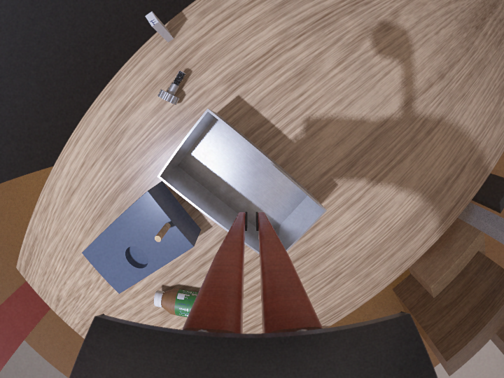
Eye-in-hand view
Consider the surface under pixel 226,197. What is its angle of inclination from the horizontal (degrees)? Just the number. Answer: 0
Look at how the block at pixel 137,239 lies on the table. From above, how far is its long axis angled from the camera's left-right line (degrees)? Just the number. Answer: 35
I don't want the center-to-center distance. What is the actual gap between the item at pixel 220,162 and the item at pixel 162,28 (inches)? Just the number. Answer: 5.1
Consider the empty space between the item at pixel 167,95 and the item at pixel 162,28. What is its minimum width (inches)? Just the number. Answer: 2.1
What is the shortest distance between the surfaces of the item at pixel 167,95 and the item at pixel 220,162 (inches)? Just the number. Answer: 1.9
